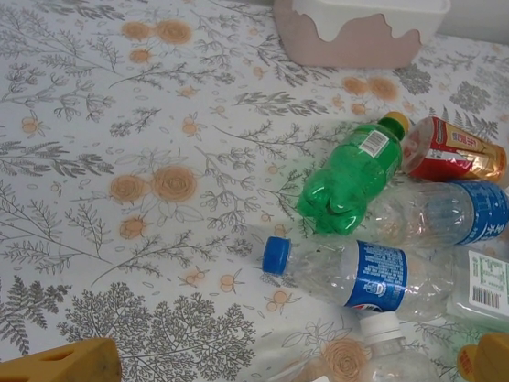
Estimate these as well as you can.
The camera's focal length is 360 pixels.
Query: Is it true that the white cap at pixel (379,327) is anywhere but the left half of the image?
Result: yes
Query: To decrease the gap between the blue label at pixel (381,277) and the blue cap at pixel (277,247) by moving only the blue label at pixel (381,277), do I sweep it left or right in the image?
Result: left
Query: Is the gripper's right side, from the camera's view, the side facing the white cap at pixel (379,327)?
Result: yes
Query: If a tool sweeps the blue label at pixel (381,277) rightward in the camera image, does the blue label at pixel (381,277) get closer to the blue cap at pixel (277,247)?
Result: no
